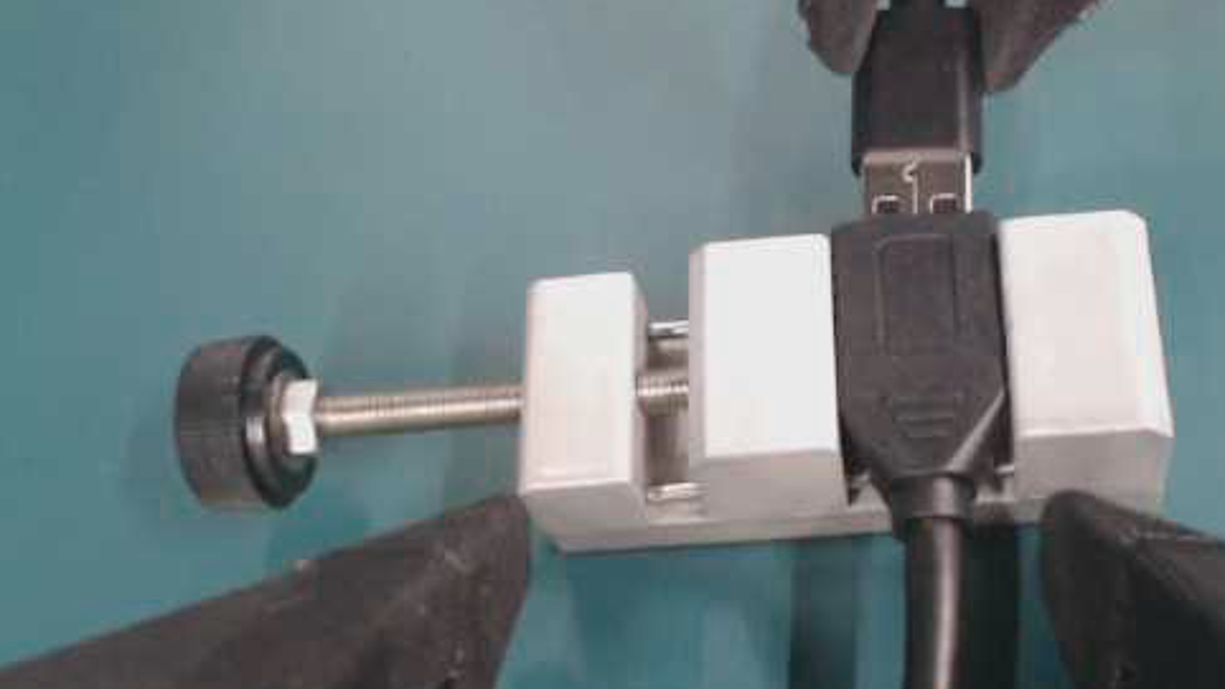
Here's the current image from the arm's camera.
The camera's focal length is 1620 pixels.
* **the connector at (913,278) aperture needed (cm):** 1.6
* **distance the black knob at (235,456) to the white block at (1094,425) (cm):** 8.6
* **camera-to-black knob distance (cm):** 16.5
